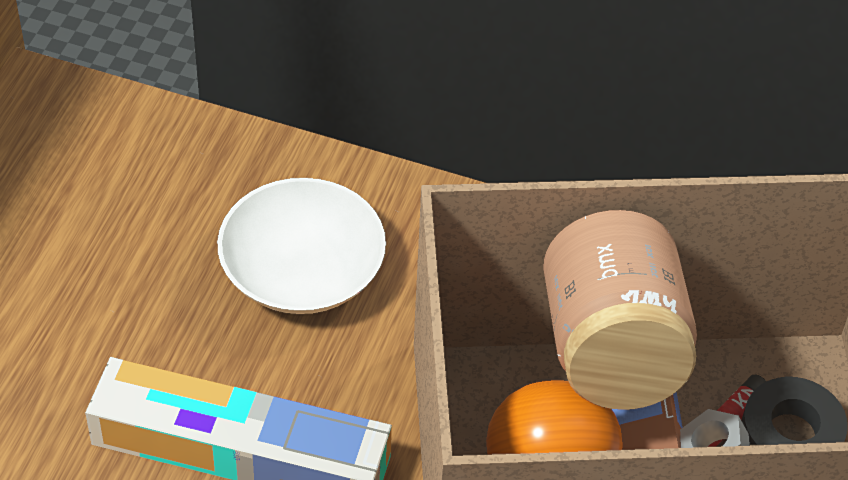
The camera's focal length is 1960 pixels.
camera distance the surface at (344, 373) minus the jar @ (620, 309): 0.17 m
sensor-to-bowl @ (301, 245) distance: 1.38 m
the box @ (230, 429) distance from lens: 1.24 m
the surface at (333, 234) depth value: 1.38 m
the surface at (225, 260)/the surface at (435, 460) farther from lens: the surface at (225, 260)
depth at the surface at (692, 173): 1.85 m
